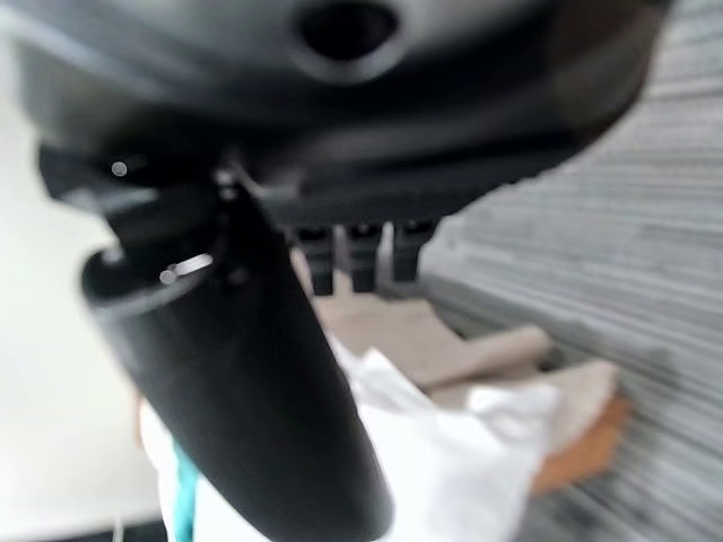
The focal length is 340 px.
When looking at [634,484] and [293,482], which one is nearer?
[293,482]

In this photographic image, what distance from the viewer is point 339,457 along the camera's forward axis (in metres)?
0.097

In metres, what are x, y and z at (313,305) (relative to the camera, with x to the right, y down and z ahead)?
(-0.013, 0.006, 0.091)

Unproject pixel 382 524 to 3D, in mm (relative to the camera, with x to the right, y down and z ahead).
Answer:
(7, 83, 118)

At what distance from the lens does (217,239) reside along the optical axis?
2.70 inches

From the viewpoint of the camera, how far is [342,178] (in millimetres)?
62

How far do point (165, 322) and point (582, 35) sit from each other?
0.082m

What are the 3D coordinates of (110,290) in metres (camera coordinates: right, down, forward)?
(-0.048, 0.001, 0.066)

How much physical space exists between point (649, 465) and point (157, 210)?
723 millimetres

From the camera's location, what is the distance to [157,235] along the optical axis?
2.51 inches

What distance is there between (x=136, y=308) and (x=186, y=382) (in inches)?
0.74

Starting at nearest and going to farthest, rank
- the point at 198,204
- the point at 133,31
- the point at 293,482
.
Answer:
the point at 133,31 < the point at 198,204 < the point at 293,482

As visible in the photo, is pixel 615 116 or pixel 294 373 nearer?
pixel 615 116

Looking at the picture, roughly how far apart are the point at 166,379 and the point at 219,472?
31 mm

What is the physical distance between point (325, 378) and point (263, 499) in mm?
36

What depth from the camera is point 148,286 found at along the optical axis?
65 millimetres

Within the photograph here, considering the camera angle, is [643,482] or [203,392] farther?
[643,482]

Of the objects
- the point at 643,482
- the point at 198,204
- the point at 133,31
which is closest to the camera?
the point at 133,31

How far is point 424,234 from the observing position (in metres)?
0.127

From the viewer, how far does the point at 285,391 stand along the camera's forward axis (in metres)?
0.082

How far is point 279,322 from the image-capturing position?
0.257ft

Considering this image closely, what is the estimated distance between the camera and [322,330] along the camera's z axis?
0.092 m

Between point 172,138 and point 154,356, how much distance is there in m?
0.042
